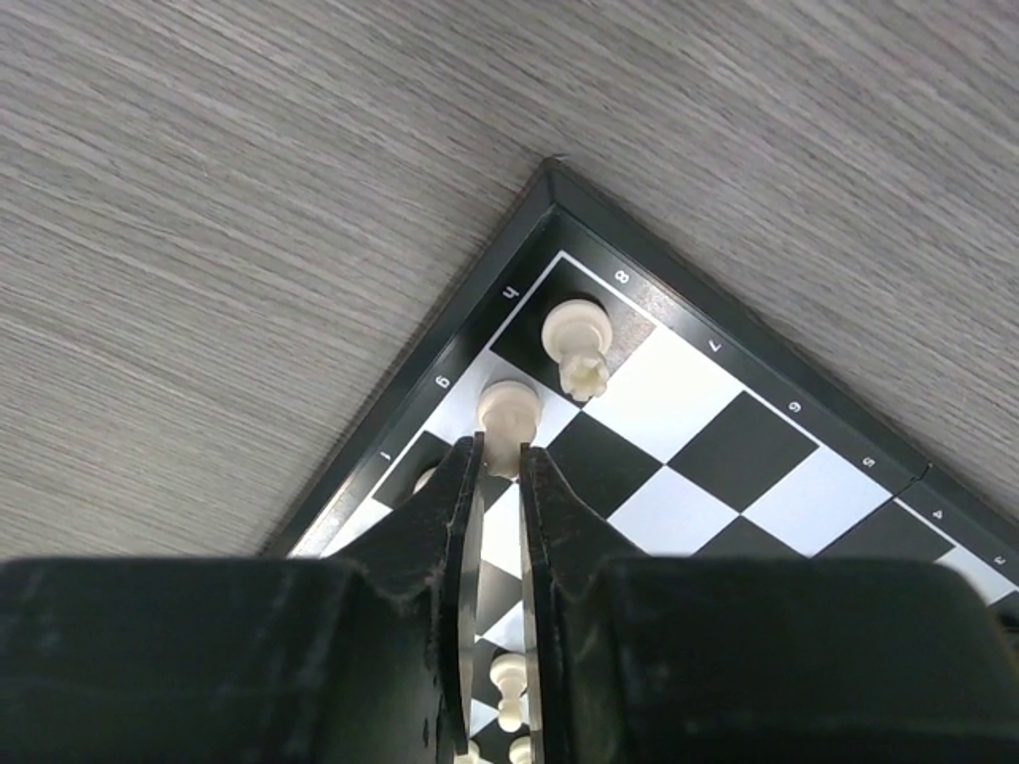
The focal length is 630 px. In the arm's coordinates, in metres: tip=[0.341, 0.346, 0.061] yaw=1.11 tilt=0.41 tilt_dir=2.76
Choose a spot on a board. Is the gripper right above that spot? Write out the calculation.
Board: pixel (720, 446)
Where the gripper would land: (501, 441)
Offset right in the image ≈ 0.062 m
Offset up in the image ≈ -0.014 m
Image right, in the arm's axes = (cos(yaw), sin(yaw)) = (cos(1.11), sin(1.11)) = (0.445, 0.896)
Image up, in the arm's axes = (-sin(yaw), cos(yaw)) = (-0.896, 0.445)
Move = offset right × image right + offset up × image up = 0.062 × (0.445, 0.896) + (-0.014) × (-0.896, 0.445) = (0.040, 0.049) m
New position = tip + move = (0.341, 0.346) + (0.040, 0.049) = (0.381, 0.395) m
Length of the move = √(0.040² + 0.049²) = 0.063 m
Lined up (within 0.02 m)? 0.063 ≥ 0.02, so no
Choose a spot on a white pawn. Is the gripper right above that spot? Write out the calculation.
White pawn: pixel (507, 672)
Where the gripper would land: (501, 441)
Offset right in the image ≈ 0.000 m
Offset up in the image ≈ -0.110 m
Image right, in the arm's axes = (cos(yaw), sin(yaw)) = (cos(1.11), sin(1.11)) = (0.445, 0.896)
Image up, in the arm's axes = (-sin(yaw), cos(yaw)) = (-0.896, 0.445)
Move = offset right × image right + offset up × image up = 0.000 × (0.445, 0.896) + (-0.110) × (-0.896, 0.445) = (0.099, -0.049) m
New position = tip + move = (0.341, 0.346) + (0.099, -0.049) = (0.440, 0.297) m
Length of the move = √(0.099² + (-0.049)²) = 0.110 m
Lined up (within 0.02 m)? 0.110 ≥ 0.02, so no
